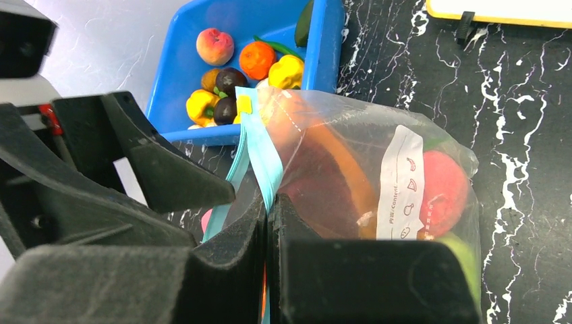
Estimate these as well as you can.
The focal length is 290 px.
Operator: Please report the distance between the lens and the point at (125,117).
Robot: 214 mm.
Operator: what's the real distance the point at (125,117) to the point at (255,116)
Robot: 109 mm.
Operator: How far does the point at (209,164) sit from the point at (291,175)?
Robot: 498 mm.
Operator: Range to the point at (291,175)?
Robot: 159 mm.
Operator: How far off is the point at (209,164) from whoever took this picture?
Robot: 628 mm.
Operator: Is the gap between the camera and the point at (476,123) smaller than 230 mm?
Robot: No.
